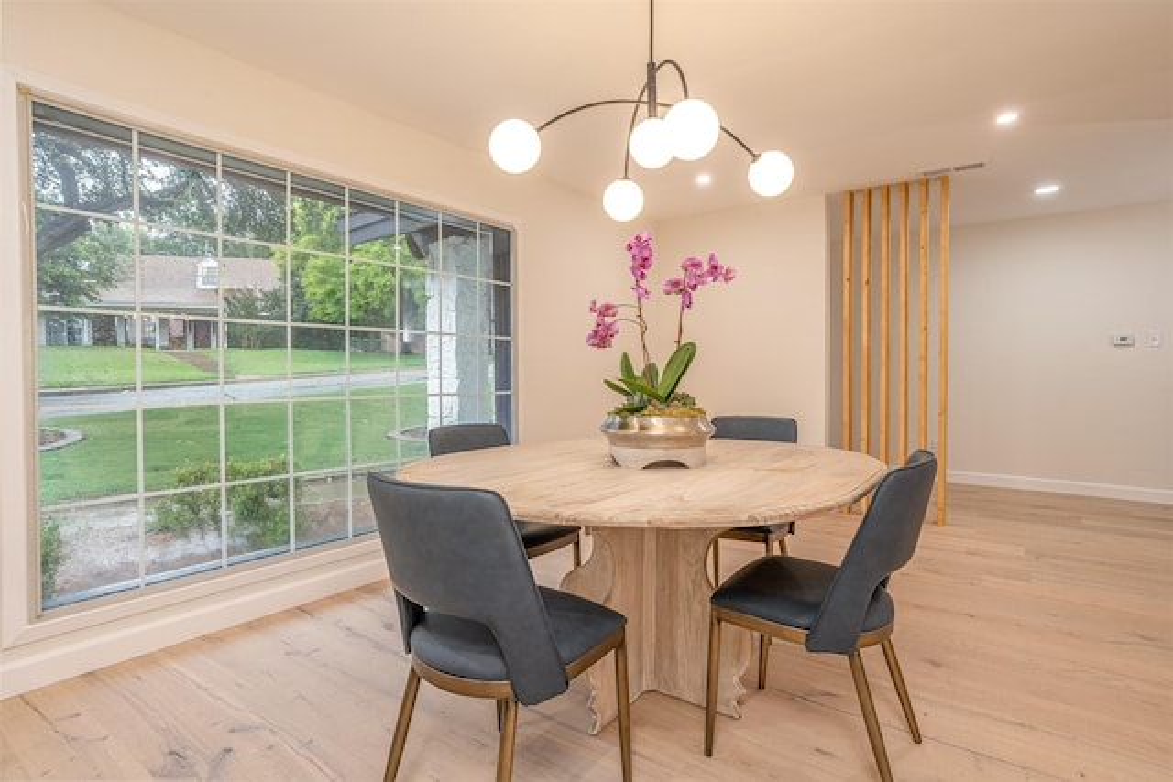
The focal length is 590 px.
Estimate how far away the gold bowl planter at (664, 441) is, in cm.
181.3
